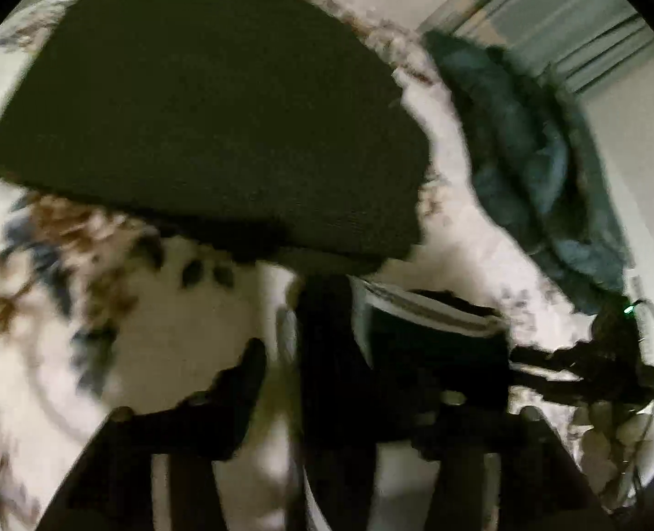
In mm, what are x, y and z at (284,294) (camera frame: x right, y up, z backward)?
(-28, -19, -185)

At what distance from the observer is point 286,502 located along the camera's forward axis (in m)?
0.13

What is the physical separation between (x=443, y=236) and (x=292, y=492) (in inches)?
12.27

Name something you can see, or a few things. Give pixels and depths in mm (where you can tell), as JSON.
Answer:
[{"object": "heaped clothes", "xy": [538, 170], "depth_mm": 337}, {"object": "folded cloth", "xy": [212, 115]}, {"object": "bedspread", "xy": [148, 326], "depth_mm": 129}, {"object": "small garment", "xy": [433, 340]}]

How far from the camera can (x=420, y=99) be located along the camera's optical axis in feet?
1.57

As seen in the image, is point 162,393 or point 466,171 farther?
point 466,171

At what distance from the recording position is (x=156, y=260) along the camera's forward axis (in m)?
0.14

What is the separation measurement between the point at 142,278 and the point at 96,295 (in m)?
0.03

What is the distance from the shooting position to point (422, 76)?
0.55 m

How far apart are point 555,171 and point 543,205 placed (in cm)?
6.3

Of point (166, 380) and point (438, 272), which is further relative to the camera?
point (438, 272)

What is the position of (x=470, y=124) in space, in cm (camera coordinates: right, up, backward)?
(29.8, 29.2, -47.9)

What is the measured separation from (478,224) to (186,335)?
435mm

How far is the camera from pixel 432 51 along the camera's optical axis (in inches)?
25.24

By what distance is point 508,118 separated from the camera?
1.248 ft

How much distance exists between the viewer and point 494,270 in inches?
15.41

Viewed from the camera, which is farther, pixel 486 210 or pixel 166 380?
pixel 486 210

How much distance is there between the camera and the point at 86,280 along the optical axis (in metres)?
0.12
